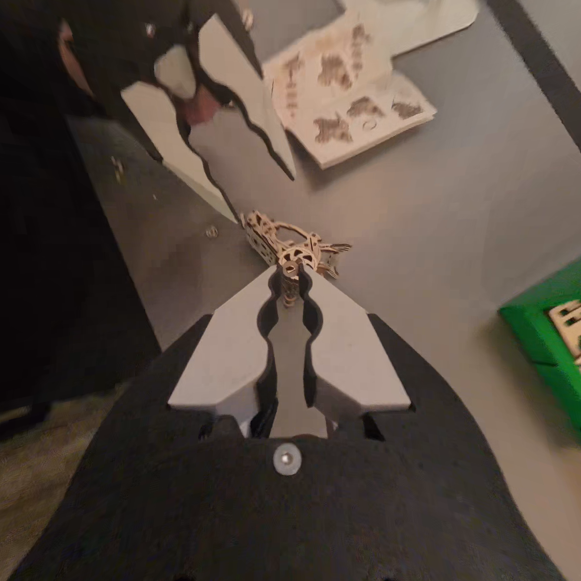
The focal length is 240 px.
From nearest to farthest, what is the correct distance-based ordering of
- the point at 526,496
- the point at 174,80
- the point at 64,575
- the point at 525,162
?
the point at 64,575 → the point at 174,80 → the point at 526,496 → the point at 525,162

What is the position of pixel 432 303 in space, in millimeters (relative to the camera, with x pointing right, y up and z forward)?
(166, -15, 285)

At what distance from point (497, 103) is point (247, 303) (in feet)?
1.446

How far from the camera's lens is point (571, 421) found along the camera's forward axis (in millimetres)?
273

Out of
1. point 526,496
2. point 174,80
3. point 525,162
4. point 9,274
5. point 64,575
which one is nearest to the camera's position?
point 64,575

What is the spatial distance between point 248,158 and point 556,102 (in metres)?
0.411

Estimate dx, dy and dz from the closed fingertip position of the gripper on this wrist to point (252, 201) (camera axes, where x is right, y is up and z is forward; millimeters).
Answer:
(-46, 92, 141)

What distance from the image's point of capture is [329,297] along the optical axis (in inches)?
4.10

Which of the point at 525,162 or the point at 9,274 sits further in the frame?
the point at 525,162

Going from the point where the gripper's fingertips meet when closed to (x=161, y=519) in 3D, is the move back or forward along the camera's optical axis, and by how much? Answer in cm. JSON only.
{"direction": "back", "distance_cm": 11.1}

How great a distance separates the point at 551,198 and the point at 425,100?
20.1 cm

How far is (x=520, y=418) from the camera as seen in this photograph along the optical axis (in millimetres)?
272

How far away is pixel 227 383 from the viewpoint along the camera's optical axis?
0.068m

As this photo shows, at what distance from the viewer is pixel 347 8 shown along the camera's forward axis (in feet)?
1.074

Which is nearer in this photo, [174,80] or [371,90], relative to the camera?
[174,80]

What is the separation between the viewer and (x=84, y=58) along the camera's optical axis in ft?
0.469

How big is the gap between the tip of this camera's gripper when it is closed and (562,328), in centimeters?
33.2

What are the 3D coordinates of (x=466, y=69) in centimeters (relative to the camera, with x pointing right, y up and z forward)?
(23.5, 29.4, 32.5)

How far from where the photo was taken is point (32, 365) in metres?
0.268

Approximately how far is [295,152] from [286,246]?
14.6cm

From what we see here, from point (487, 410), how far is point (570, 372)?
0.083 meters

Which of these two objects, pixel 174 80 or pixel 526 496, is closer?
pixel 174 80

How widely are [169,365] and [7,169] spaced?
0.950 ft

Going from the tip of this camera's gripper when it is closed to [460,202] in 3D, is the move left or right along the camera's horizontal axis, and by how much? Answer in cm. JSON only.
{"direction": "right", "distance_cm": 20.9}

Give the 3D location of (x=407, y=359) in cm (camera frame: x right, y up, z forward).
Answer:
(3.7, -2.2, 7.6)

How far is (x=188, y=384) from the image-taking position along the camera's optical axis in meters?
0.068

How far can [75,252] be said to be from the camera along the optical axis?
267 mm
